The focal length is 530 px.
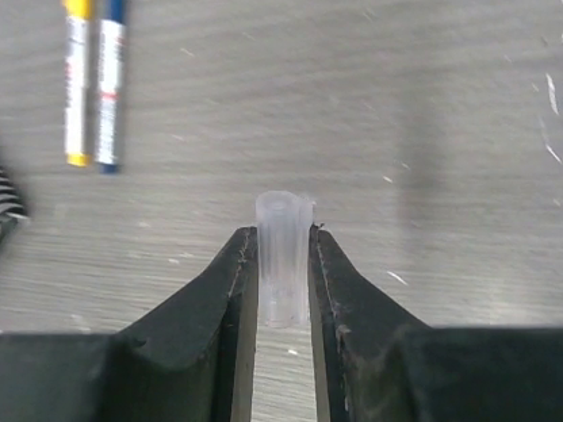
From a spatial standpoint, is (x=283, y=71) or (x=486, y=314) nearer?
(x=486, y=314)

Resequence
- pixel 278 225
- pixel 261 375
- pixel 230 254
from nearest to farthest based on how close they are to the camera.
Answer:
pixel 230 254
pixel 278 225
pixel 261 375

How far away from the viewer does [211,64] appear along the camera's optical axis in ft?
1.032

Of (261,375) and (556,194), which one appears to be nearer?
(556,194)

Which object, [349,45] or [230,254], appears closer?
[230,254]

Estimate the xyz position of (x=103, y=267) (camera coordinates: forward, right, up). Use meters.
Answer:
(0.370, -0.122, -0.038)

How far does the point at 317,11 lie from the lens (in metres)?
0.280

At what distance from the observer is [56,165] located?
38.5 cm

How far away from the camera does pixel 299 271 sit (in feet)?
0.509

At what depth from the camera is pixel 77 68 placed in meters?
0.354

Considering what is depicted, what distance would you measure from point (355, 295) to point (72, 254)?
0.332m

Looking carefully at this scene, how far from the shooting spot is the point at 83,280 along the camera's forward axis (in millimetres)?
381

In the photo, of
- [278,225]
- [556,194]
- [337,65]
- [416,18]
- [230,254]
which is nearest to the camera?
[230,254]

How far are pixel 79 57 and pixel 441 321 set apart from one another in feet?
0.925

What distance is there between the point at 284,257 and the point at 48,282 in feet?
0.995

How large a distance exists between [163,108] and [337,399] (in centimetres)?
30.6

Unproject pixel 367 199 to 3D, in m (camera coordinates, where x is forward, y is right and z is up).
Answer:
(0.277, 0.045, 0.006)

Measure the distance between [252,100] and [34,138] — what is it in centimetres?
19.0

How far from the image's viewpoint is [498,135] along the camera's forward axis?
0.801 ft

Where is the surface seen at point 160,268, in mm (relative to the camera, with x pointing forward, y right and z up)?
(347, -78, -37)

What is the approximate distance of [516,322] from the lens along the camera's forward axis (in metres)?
0.249

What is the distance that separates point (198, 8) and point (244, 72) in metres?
0.053

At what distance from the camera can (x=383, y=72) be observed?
0.267 metres
